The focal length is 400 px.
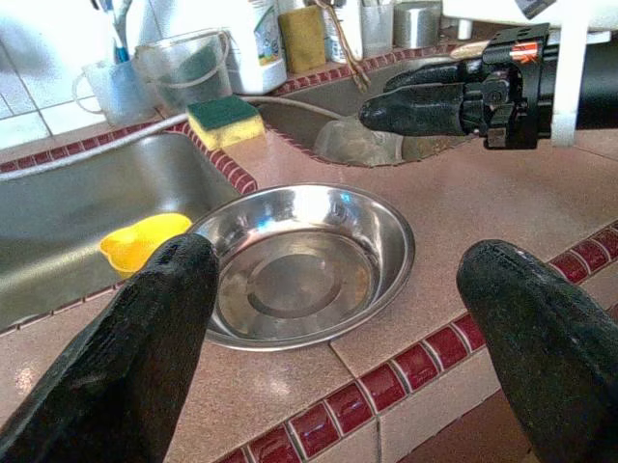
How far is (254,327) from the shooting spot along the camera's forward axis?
0.217 m

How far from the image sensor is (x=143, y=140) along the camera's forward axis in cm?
51.5

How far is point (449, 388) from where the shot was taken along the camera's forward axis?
0.662ft

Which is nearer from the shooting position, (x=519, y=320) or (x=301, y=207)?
(x=519, y=320)

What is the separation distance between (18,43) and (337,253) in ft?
1.673

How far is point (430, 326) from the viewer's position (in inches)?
7.92

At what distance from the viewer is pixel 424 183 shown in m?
0.313

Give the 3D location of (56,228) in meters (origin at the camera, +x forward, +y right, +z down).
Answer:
(0.521, -0.342, -0.002)

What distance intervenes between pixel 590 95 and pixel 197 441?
9.39 inches

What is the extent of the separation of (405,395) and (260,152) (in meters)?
0.292

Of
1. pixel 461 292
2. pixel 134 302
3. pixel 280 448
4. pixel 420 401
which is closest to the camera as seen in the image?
pixel 134 302

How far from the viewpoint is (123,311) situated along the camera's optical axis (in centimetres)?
6.7

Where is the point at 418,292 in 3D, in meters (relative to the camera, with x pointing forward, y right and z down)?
(0.221, 0.061, 0.036)

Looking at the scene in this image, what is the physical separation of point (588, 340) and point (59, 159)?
563mm

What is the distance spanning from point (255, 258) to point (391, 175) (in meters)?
0.142

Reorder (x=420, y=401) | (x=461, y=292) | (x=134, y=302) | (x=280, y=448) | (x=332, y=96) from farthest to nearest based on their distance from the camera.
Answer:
1. (x=332, y=96)
2. (x=420, y=401)
3. (x=280, y=448)
4. (x=461, y=292)
5. (x=134, y=302)

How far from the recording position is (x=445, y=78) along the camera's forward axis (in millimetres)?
219

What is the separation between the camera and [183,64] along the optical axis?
486mm

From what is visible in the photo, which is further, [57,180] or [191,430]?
[57,180]

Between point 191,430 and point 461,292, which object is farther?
point 191,430

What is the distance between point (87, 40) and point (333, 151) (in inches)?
14.31

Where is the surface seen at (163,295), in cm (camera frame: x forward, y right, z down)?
(7.3, -2.8, 1.2)

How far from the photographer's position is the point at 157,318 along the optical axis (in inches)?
2.68
